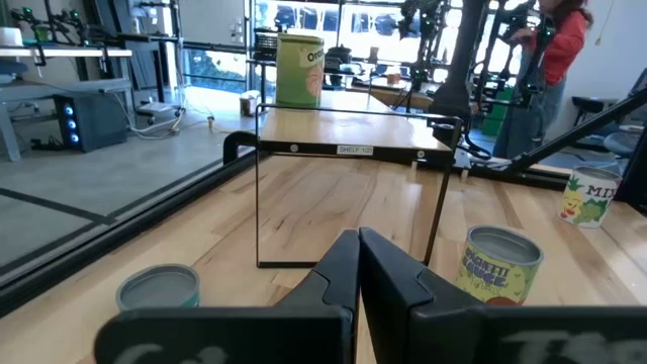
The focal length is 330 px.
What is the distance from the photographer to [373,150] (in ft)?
1.078

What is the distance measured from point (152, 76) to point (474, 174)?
13.716 ft

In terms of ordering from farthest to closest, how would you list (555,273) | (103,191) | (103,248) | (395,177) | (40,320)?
(103,191) → (395,177) → (555,273) → (103,248) → (40,320)

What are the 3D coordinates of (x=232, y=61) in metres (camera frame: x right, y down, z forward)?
(-1.216, -1.600, 4.199)

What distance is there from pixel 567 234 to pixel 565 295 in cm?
17.4

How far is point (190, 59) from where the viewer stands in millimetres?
4263

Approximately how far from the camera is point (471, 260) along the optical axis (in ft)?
0.958

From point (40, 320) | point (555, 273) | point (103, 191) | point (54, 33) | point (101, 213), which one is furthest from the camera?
point (54, 33)

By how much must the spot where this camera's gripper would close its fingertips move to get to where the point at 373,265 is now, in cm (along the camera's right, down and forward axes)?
(0.2, 0.1, -2.6)

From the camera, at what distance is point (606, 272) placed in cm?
41.2

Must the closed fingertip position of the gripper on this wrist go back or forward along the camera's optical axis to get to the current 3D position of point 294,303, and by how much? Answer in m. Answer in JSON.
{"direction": "back", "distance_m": 0.050}

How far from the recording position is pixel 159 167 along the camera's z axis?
9.276ft

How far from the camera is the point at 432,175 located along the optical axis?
0.685m

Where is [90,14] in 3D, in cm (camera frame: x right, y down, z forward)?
(-248.9, -180.2, 341.6)

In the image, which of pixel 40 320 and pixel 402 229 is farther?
pixel 402 229

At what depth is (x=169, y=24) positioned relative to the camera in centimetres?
398.5

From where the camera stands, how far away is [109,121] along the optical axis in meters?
3.140

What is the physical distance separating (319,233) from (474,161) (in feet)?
1.488

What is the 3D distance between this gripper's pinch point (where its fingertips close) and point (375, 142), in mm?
243

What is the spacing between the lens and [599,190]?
49.6 cm

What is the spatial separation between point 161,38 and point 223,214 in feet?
13.614

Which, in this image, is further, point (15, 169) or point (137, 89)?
point (137, 89)

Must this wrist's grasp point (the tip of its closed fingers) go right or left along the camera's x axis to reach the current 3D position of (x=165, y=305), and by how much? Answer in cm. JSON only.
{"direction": "left", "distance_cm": 14.5}

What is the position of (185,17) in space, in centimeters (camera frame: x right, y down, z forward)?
(-177.0, -210.7, 407.6)

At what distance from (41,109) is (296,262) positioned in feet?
13.385

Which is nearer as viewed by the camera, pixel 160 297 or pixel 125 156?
pixel 160 297

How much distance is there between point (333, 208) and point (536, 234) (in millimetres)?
309
